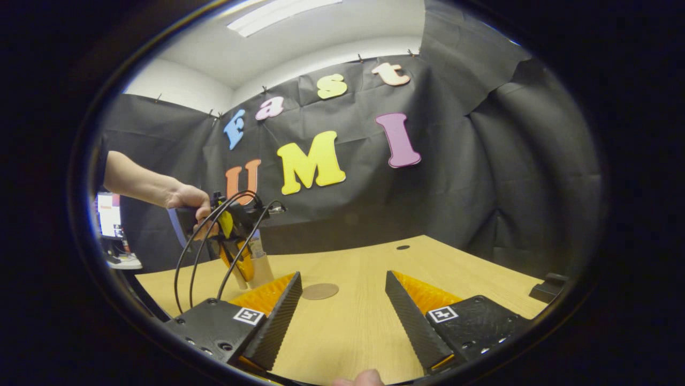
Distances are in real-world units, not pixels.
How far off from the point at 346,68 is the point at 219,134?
134.0 centimetres

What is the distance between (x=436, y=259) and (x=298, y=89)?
138.1 centimetres

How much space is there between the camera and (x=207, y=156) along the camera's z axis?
48.86 inches

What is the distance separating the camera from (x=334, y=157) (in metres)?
0.82

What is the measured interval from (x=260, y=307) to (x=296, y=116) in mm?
1142

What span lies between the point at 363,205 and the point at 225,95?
283.2cm

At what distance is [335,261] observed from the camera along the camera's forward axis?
1.929ft

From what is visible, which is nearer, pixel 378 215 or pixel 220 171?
pixel 378 215

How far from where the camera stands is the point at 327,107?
0.90 meters

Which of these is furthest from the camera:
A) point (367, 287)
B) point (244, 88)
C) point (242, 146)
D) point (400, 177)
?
point (244, 88)

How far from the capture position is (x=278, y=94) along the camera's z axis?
41.84 inches

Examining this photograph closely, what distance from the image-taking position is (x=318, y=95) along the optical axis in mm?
938

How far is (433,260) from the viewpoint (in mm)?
390

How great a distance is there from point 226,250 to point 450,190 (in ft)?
2.62

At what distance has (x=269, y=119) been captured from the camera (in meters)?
1.03

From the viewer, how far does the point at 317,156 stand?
85.5 cm

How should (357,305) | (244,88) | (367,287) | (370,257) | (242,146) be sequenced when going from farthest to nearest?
(244,88), (242,146), (370,257), (367,287), (357,305)

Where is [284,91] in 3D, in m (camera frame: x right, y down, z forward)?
(-0.468, -0.940, 1.042)

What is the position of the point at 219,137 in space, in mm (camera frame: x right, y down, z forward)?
(-1197, -657, 1227)

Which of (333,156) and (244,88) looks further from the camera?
(244,88)

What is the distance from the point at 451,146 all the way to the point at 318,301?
0.80 m

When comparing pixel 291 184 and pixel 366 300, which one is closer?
pixel 366 300

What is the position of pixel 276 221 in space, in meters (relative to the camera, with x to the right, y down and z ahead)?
(-0.349, 0.141, 0.839)
